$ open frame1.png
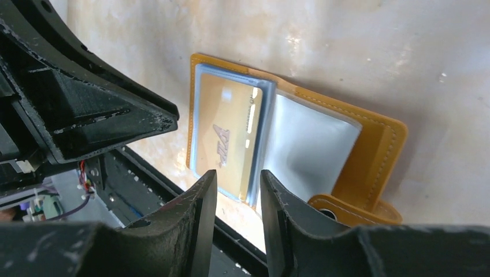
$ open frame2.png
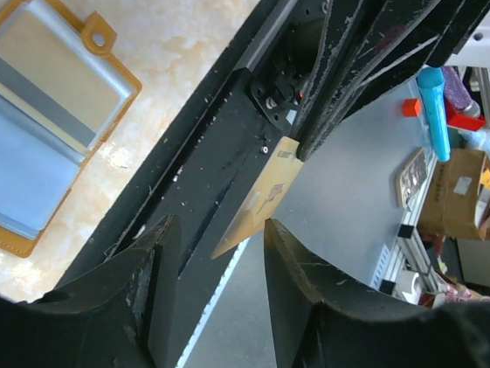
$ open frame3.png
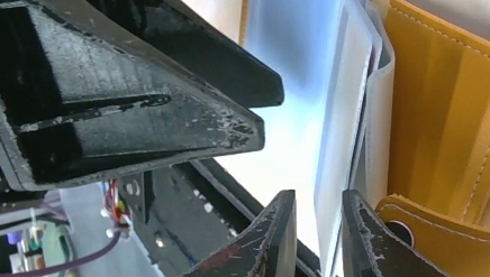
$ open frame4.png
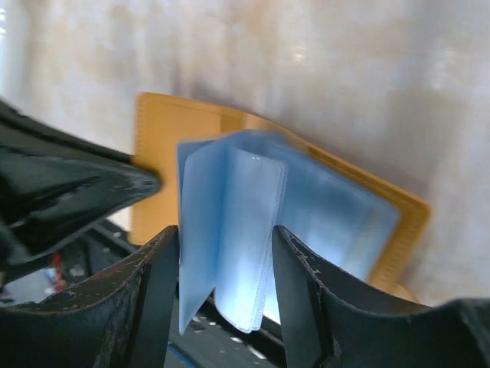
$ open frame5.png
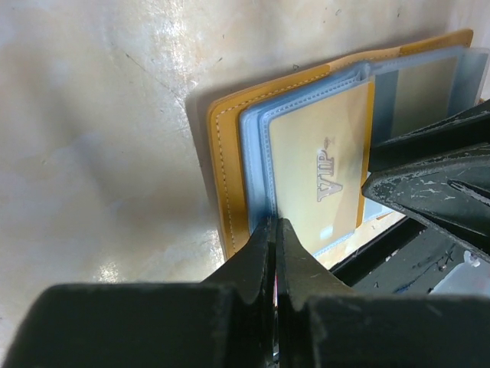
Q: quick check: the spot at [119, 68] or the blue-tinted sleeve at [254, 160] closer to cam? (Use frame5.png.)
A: the spot at [119, 68]
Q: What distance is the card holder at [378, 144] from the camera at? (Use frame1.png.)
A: approx. 0.122 m
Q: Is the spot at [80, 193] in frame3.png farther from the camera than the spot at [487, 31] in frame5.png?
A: yes
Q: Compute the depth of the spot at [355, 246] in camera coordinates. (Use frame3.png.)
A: approx. 0.097 m
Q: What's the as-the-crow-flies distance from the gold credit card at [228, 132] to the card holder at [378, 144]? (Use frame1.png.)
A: approx. 0.096 m
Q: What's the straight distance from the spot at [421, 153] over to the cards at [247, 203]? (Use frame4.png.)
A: approx. 0.073 m
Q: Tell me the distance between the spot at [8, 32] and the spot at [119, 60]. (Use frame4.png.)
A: approx. 0.126 m
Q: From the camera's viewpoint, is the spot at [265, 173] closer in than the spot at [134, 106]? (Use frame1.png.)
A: yes
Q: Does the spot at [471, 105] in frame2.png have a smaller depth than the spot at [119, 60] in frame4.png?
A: no
